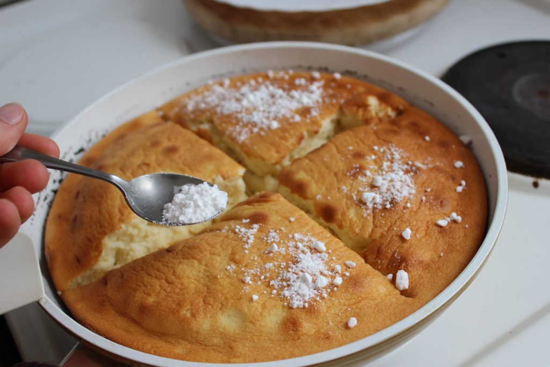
sensor-to-golden baked pancake at pixel column 269, row 243 distance: 38.1 centimetres.
the kaiserschmarrn slice at pixel column 396, row 198 depth from viewpoint: 39.9 centimetres.
the spoon bowl at pixel column 157, row 195 range from camera: 39.8 centimetres.
